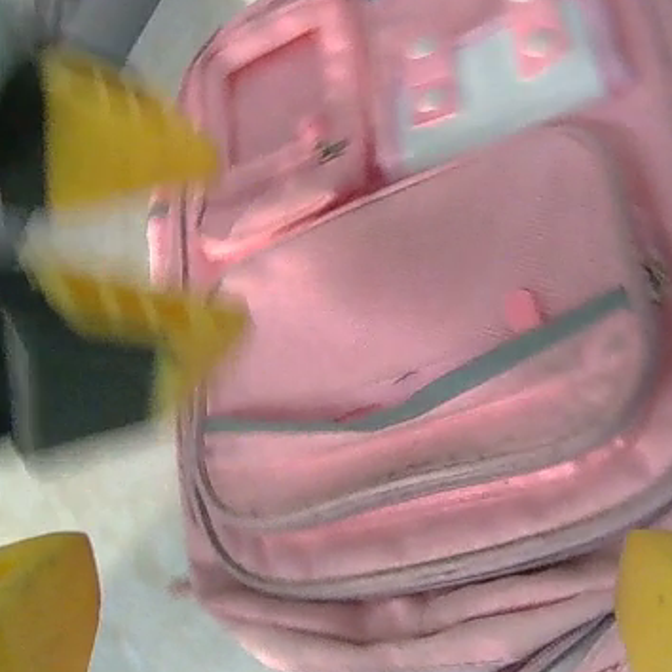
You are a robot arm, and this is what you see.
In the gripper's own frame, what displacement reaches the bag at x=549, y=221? right 79 millimetres / down 34 millimetres / forward 212 millimetres
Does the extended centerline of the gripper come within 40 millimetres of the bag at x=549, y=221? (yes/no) no
